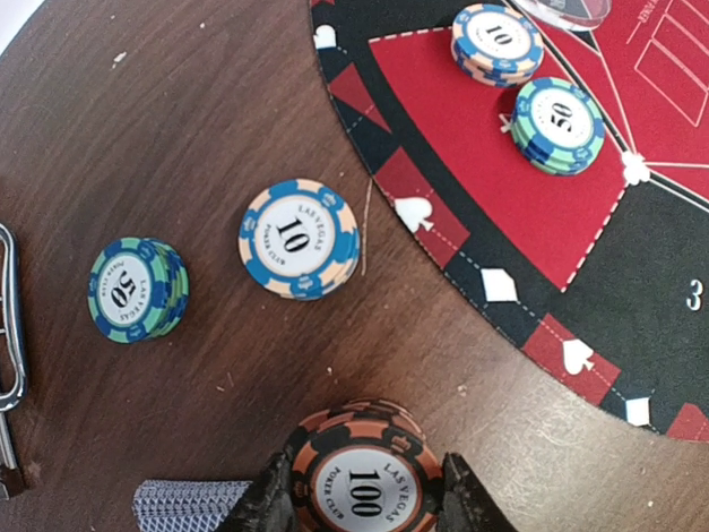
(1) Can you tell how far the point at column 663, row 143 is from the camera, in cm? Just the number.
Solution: 13.4
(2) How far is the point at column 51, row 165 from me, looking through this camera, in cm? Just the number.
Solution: 16.5
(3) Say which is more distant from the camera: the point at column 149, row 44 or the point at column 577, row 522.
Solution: point at column 149, row 44
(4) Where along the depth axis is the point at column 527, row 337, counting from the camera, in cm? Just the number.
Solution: 12.9
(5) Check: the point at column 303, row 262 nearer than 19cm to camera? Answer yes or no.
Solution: Yes
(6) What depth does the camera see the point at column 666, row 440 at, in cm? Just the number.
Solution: 11.7
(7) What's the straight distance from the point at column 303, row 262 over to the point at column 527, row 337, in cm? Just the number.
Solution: 8.5
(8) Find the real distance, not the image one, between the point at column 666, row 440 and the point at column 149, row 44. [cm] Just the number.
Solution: 32.9
